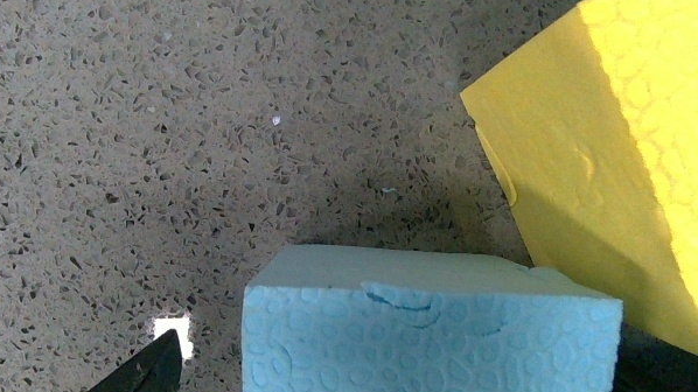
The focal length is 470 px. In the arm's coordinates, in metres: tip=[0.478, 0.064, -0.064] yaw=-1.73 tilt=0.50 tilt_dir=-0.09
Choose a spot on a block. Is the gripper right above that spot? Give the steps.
Block: pixel (430, 383)
Where the gripper would land: (361, 341)
Offset right in the image: about 0.009 m
Offset up in the image: about 0.000 m
Image right, in the arm's axes = (cos(yaw), sin(yaw)) = (cos(-1.73), sin(-1.73)) = (-0.159, -0.987)
Image up, in the arm's axes = (-sin(yaw), cos(yaw)) = (0.987, -0.159)
Move = offset right * image right + offset up * image up = 0.009 * (-0.159, -0.987) + 0.000 * (0.987, -0.159) = (-0.001, -0.009) m
Target = tip + move = (0.478, 0.064) + (-0.001, -0.009) = (0.477, 0.055) m
Distance to move = sqrt((-0.001)^2 + (-0.009)^2) = 0.009 m
Lined up (within 0.02 m)? 0.009 < 0.02, so yes
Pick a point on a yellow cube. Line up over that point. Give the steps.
Yellow cube: pixel (605, 138)
Where the gripper would land: (361, 341)
Offset right in the image: about 0.036 m
Offset up in the image: about 0.039 m
Image right, in the arm's axes = (cos(yaw), sin(yaw)) = (cos(-1.73), sin(-1.73)) = (-0.159, -0.987)
Image up, in the arm's axes = (-sin(yaw), cos(yaw)) = (0.987, -0.159)
Move = offset right * image right + offset up * image up = 0.036 * (-0.159, -0.987) + 0.039 * (0.987, -0.159) = (0.033, -0.042) m
Target = tip + move = (0.478, 0.064) + (0.033, -0.042) = (0.511, 0.022) m
Distance to move = sqrt(0.033^2 + (-0.042)^2) = 0.053 m
Already lined up (within 0.02 m)? 0.053 >= 0.02, so no
